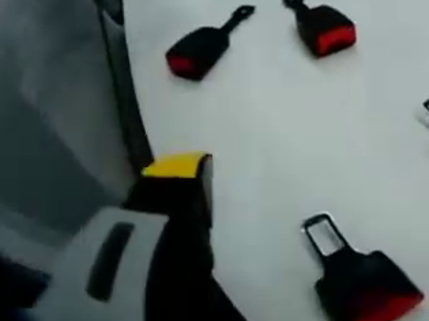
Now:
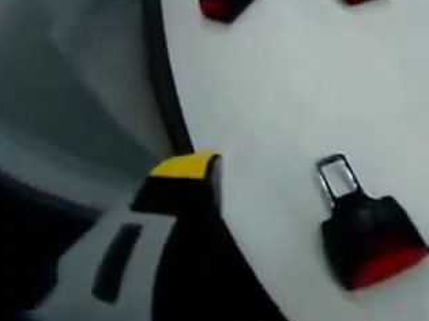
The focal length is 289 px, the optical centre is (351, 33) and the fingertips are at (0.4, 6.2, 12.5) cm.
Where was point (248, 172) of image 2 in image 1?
[235, 233]
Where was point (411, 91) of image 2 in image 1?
[387, 143]
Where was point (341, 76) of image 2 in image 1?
[315, 133]
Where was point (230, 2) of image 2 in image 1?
[198, 59]
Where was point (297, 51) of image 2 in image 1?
[269, 108]
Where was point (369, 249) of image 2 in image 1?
[365, 301]
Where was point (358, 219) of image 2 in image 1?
[351, 274]
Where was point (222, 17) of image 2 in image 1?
[191, 74]
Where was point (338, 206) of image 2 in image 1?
[329, 264]
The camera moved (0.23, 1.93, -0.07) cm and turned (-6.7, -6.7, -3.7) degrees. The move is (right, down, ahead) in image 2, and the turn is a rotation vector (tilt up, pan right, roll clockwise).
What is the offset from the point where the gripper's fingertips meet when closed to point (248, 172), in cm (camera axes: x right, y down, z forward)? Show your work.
Same point in image 1: (235, 233)
Lens distortion: too large to triangulate
Depth by eye ≈ 17.8 cm
Right of the camera ≈ -7.3 cm
Down from the camera ≈ 9.8 cm
From the fingertips = (right, down, depth) − fingertips = (-7.3, 9.8, 17.8) − (0.4, 6.2, 12.5) = (-7.7, 3.6, 5.3) cm
If I closed now, would that point be between the fingertips? no
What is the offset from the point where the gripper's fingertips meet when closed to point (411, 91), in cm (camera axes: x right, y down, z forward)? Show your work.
Same point in image 1: (387, 143)
Lens distortion: too large to triangulate
Depth by eye ≈ 23.1 cm
Right of the camera ≈ 5.0 cm
Down from the camera ≈ 4.8 cm
From the fingertips = (right, down, depth) − fingertips = (5.0, 4.8, 23.1) − (0.4, 6.2, 12.5) = (4.6, -1.4, 10.6) cm
If I closed now, would that point be between the fingertips? no
